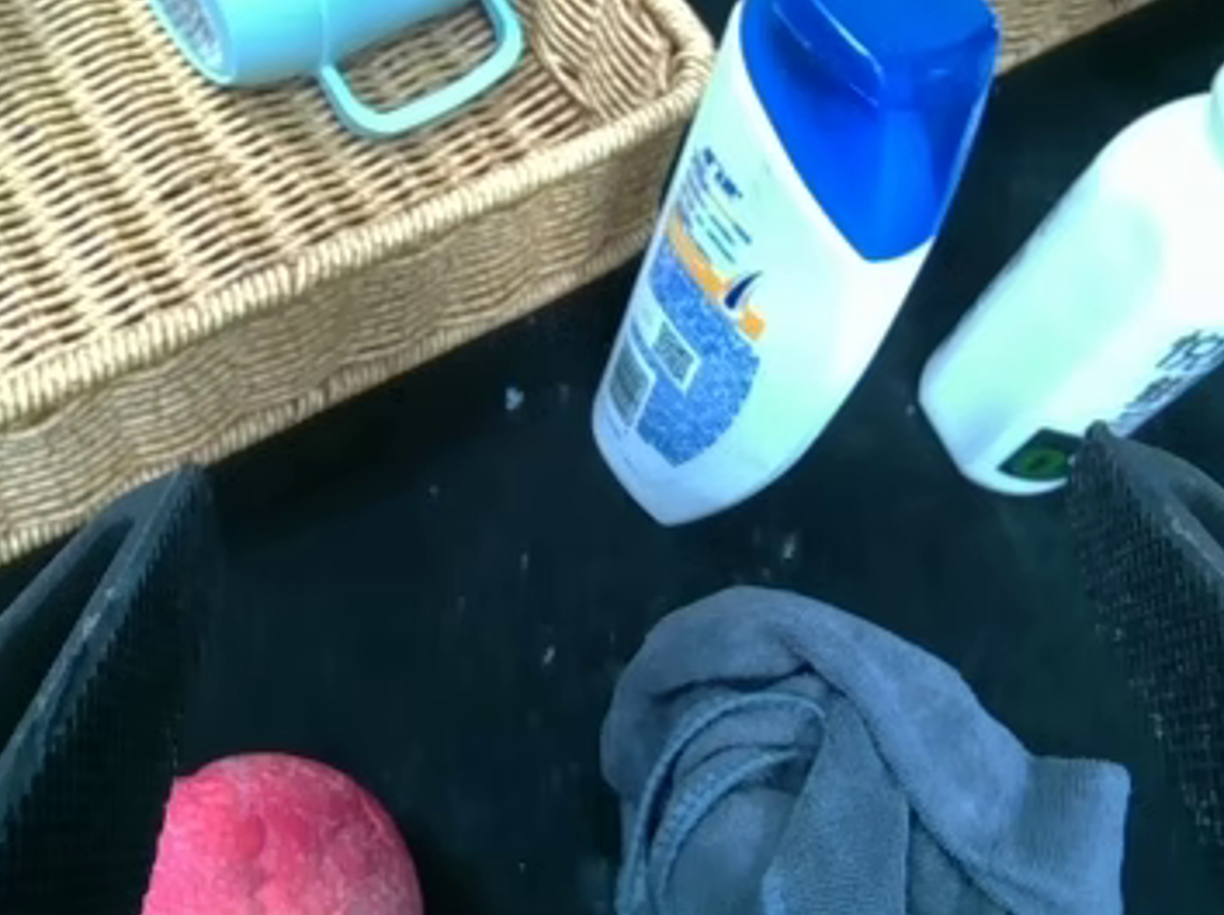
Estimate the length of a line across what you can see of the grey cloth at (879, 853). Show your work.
Actual size ≈ 10.8 cm
Endpoints: (624, 860), (1120, 848)
Size in the image = √((1120 − 624)² + (860 − 848)²) = 496 px
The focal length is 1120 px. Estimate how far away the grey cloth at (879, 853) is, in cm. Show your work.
Distance from the camera = focal length × actual size ÷ size in the image = 1120 × 10.8 ÷ 496 = 24.4 cm
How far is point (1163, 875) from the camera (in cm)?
29.9
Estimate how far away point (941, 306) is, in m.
0.370
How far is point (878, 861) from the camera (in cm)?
22.5
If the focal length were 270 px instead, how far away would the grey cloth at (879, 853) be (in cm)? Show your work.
Distance from the camera = focal length × actual size ÷ size in the image = 270 × 10.8 ÷ 496 = 5.9 cm
